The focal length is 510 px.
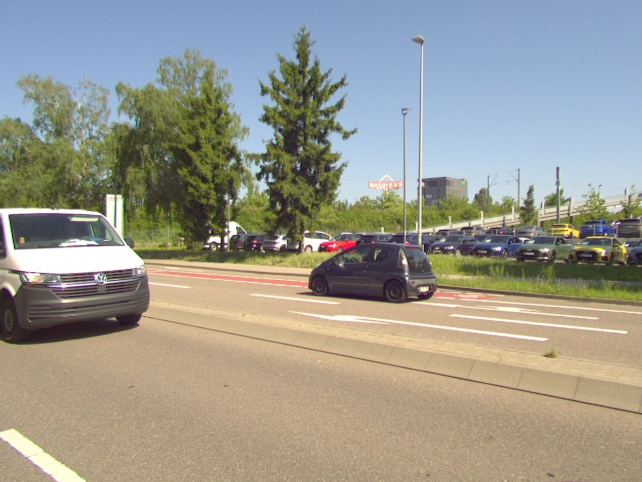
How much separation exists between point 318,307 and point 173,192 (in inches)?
1102

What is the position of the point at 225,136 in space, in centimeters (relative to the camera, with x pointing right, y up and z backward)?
(-670, 711, -3560)

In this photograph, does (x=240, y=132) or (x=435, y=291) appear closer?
(x=435, y=291)

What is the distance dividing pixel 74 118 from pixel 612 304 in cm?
5457

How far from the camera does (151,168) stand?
40.2m

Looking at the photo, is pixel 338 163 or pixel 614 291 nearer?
pixel 614 291

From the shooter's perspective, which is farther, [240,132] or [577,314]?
[240,132]

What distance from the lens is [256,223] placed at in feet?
251

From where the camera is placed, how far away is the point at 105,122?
56939mm

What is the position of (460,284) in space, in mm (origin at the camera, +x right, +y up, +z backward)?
(3264, -971, -11623)

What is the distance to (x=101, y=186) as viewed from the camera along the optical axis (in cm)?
5504

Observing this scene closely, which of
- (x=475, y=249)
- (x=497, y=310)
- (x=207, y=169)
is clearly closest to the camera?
(x=497, y=310)

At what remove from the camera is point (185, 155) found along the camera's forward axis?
113 feet

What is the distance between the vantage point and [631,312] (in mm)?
10863

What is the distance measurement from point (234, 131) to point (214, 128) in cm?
796

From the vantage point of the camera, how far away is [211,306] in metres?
11.0

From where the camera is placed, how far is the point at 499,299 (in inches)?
537

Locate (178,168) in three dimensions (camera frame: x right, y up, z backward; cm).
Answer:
(-975, 488, -3526)

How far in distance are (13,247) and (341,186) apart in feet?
77.1

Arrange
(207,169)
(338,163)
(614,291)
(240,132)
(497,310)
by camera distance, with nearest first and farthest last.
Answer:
(497,310), (614,291), (338,163), (207,169), (240,132)

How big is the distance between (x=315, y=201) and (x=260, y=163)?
383 centimetres

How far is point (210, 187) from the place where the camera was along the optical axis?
109ft

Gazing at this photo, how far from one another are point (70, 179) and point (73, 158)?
4.29 metres
